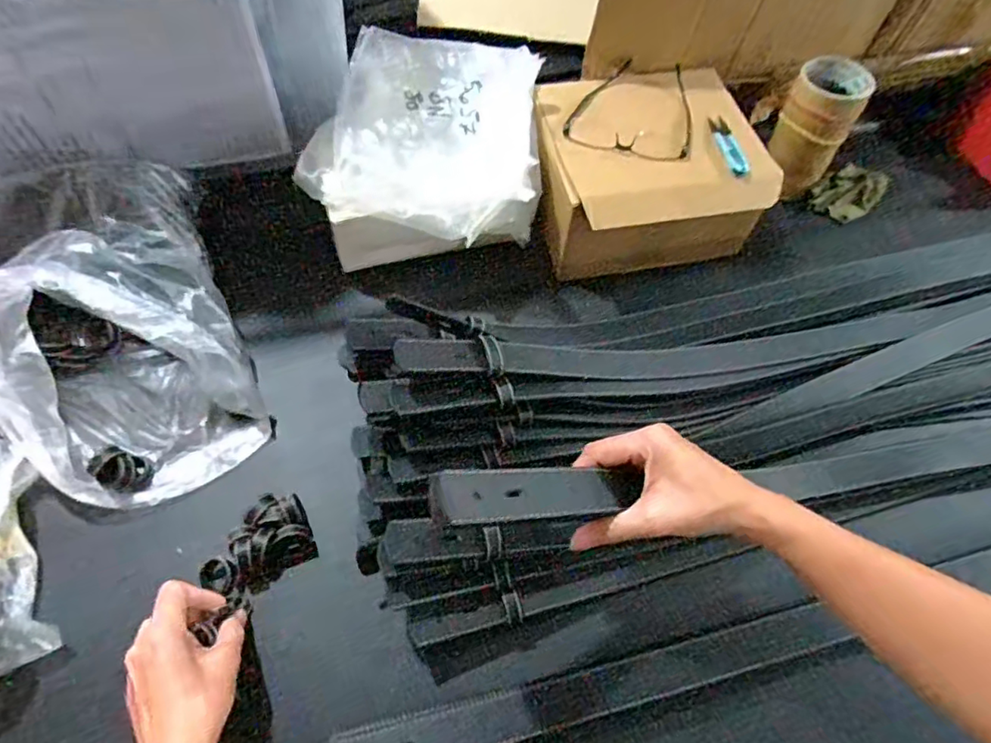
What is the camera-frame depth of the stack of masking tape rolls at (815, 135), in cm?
70.3
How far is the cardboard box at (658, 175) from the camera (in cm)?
64.0
